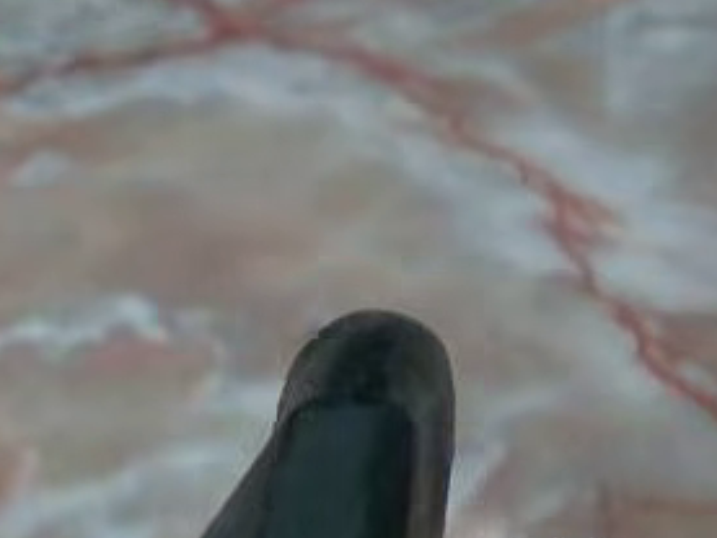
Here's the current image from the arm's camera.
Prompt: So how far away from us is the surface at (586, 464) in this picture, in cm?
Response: about 21.9 cm

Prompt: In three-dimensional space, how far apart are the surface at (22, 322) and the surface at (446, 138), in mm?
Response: about 146 mm

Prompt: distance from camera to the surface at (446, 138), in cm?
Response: about 34.7 cm

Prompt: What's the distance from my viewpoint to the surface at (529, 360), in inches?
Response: about 9.8 in

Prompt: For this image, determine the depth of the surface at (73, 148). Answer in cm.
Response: about 36.8 cm

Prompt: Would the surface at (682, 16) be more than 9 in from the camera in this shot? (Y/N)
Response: Y

